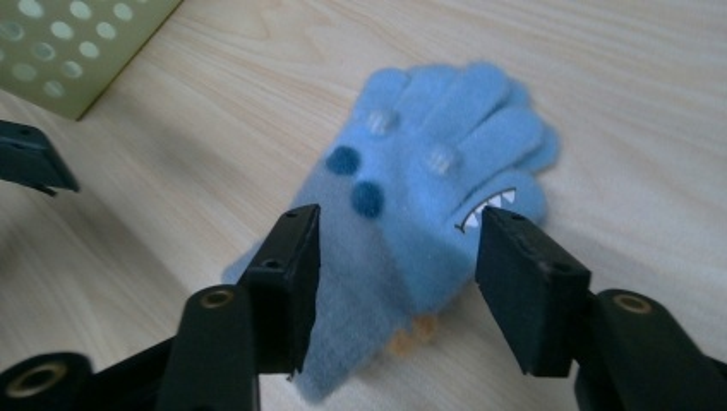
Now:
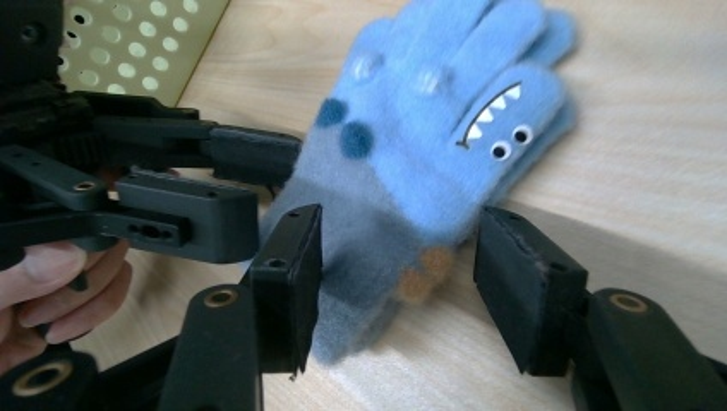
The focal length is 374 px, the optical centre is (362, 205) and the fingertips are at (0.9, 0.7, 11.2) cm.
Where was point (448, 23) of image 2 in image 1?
[463, 108]
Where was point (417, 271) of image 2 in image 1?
[407, 333]
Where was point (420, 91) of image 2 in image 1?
[432, 168]
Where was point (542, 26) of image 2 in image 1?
[538, 142]
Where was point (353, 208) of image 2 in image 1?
[355, 260]
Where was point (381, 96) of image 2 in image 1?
[394, 160]
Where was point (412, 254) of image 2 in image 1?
[406, 318]
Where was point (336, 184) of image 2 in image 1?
[340, 230]
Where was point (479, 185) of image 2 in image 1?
[467, 266]
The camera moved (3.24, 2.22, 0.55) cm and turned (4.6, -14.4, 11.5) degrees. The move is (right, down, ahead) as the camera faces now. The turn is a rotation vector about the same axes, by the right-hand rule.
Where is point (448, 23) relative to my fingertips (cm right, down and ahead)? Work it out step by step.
Match in image 1: (463, 108)
Lens distortion: small
With the camera's turn undone = (463, 108) rotated by (-4.6, 14.4, -11.5) degrees = (548, 102)
Shift in x = 548 − 448 = 100 px
Pixels from centre = 548 − 362 = 186 px
Depth = (focal length × move right − pixels from centre × move ahead) ÷ shift = (374 × 3.24 − 186 × 0.55) ÷ 100 = (1211.76 − 102.3) ÷ 100 = 1109.46 ÷ 100 = 11.1 cm
Right of the camera = (x − centre x) × depth ÷ focal length = (448 − 362) × 11.1 ÷ 374 = 2.6 cm
Down from the camera = (y − centre y) × depth ÷ focal length = (23 − 205) × 11.1 ÷ 374 = -5.4 cm
Offset = (right, down, depth) − fingertips = (2.6, -5.4, 11.1) − (0.9, 0.7, 11.2) = (1.7, -6.1, -0.1) cm
Would closing now pinch that exact spot? no
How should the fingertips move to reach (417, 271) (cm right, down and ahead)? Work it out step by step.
Match in image 1: (407, 333)
Lens distortion: small
With the camera's turn undone = (407, 333) rotated by (-4.6, 14.4, -11.5) degrees = (542, 356)
Shift in x = 542 − 417 = 125 px
Pixels from centre = 542 − 362 = 180 px
Depth = (focal length × move right − pixels from centre × move ahead) ÷ shift = (374 × 3.24 − 180 × 0.55) ÷ 125 = (1211.76 − 99) ÷ 125 = 1112.76 ÷ 125 = 8.9 cm
Right of the camera = (x − centre x) × depth ÷ focal length = (417 − 362) × 8.9 ÷ 374 = 1.3 cm
Down from the camera = (y − centre y) × depth ÷ focal length = (271 − 205) × 8.9 ÷ 374 = 1.6 cm
Offset = (right, down, depth) − fingertips = (1.3, 1.6, 8.9) − (0.9, 0.7, 11.2) = (0.4, 0.9, -2.3) cm
Would closing now pinch that exact spot? maybe
